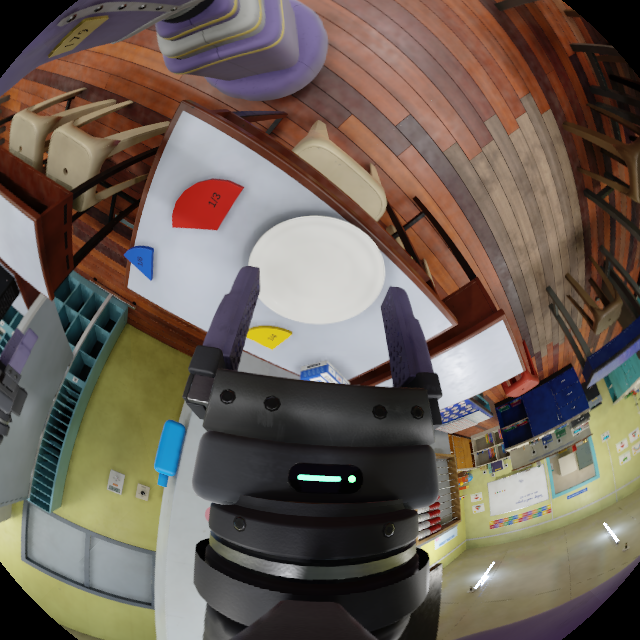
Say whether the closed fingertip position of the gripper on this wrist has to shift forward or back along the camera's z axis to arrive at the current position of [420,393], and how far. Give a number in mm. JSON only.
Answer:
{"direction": "back", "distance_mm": 57}

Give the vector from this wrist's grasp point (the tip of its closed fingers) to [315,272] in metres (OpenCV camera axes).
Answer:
(-0.009, -0.053, 0.225)

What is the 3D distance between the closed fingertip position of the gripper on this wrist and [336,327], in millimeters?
330

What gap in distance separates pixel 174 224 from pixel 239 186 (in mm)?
119

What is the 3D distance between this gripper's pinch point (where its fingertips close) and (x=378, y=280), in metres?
0.236

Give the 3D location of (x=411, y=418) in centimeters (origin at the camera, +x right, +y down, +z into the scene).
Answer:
(2.8, 3.0, 6.6)

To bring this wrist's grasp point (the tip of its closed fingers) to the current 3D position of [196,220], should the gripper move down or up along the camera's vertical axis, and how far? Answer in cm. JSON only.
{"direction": "up", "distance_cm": 12.0}

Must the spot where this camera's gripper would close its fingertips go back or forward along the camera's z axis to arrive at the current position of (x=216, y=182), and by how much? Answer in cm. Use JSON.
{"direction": "forward", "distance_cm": 11.6}

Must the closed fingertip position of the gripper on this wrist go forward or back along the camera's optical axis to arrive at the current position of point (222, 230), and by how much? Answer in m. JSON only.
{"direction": "forward", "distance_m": 0.177}

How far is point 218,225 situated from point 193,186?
66 millimetres

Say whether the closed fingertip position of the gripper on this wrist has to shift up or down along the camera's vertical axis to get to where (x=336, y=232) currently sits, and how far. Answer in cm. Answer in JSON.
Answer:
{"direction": "up", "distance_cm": 9.5}

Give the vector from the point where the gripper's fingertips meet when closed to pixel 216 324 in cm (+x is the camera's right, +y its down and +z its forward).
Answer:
(-4.4, 1.9, -3.8)

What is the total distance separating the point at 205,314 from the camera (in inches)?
17.39

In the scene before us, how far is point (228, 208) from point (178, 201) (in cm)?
7.6

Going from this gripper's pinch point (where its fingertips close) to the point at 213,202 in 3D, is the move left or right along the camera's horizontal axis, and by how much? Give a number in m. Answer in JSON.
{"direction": "left", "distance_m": 0.140}

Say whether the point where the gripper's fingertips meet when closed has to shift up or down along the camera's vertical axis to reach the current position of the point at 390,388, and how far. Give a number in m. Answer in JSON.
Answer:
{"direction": "down", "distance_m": 0.040}

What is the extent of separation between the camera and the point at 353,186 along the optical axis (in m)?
0.524

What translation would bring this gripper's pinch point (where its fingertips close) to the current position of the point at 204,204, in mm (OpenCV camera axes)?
(-154, -134, 138)

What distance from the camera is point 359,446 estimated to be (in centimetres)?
6.0

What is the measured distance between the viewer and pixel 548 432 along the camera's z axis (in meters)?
1.938
